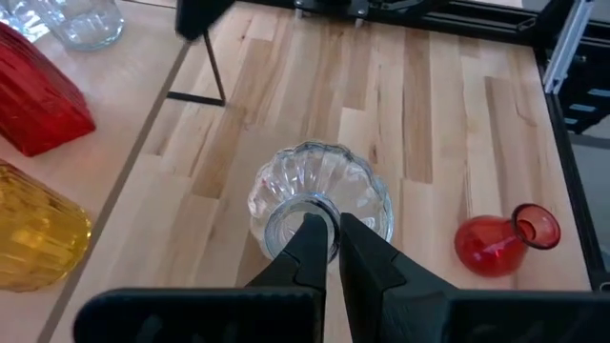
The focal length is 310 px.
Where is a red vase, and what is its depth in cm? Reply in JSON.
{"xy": [494, 238], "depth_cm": 31.5}
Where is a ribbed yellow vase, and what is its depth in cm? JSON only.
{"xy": [45, 223], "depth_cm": 17.0}
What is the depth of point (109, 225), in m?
0.36
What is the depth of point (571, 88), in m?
0.59
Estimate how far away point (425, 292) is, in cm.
5.7
